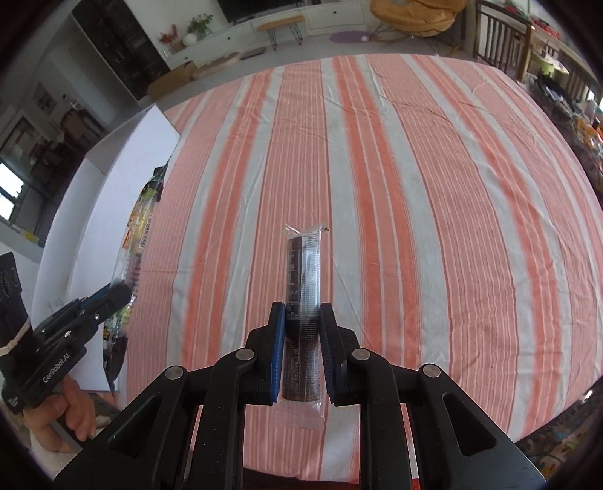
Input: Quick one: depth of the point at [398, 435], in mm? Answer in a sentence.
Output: The distance between the lens and the point at [398, 435] is 41mm.
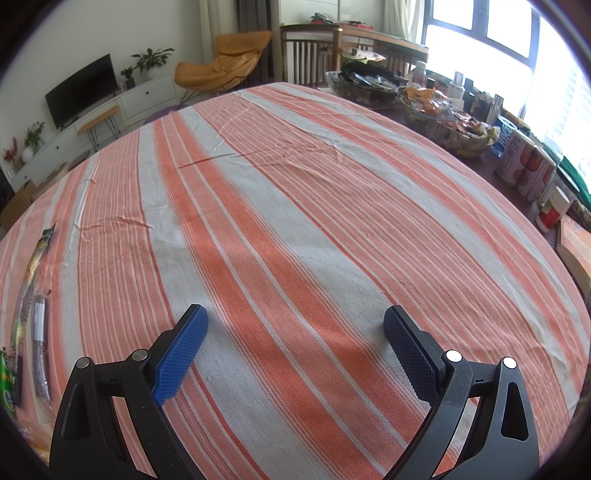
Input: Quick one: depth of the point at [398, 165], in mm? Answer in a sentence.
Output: The distance between the lens and the point at [398, 165] is 199mm.
